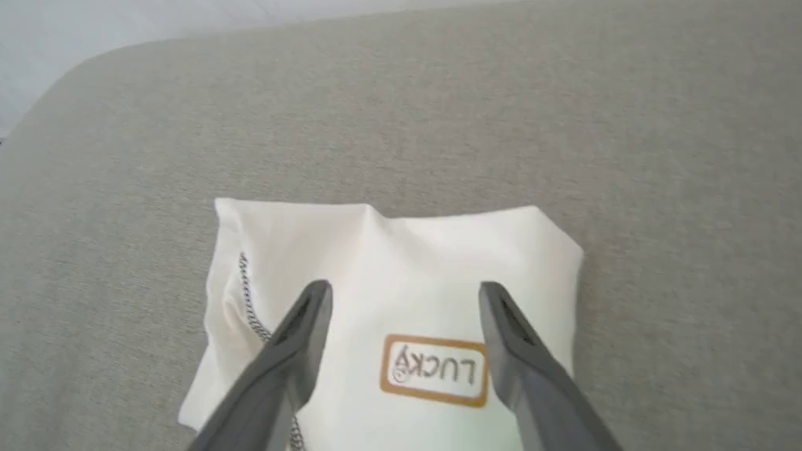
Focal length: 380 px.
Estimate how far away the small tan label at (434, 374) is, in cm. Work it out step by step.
Real size ≈ 2.2 cm
Endpoints: (431, 400), (440, 339)
Apparent size = √((440 - 431)² + (400 - 339)²) = 62 px
Depth = focal length · real size / apparent size = 380 · 2.2 / 62 = 13.5 cm
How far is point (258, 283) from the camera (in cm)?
17.2
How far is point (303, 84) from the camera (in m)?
0.30
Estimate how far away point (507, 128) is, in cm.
22.3
